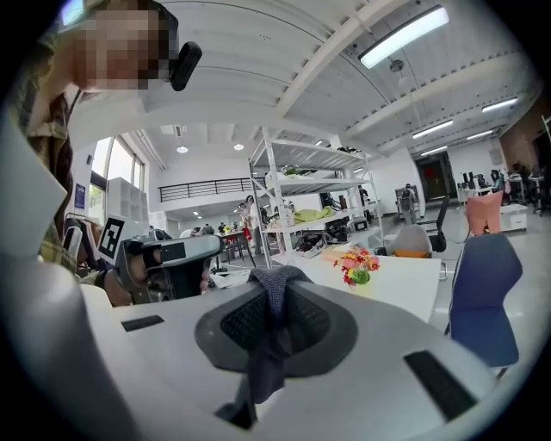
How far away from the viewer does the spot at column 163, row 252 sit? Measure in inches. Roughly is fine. 5 inches
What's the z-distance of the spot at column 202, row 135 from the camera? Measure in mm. 5192 millimetres
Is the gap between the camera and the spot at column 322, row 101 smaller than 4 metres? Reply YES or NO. YES
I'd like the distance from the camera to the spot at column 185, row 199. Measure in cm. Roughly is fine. 587 centimetres
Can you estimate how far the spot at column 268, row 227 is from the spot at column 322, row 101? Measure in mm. 2288 millimetres
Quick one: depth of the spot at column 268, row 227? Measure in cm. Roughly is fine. 149 centimetres
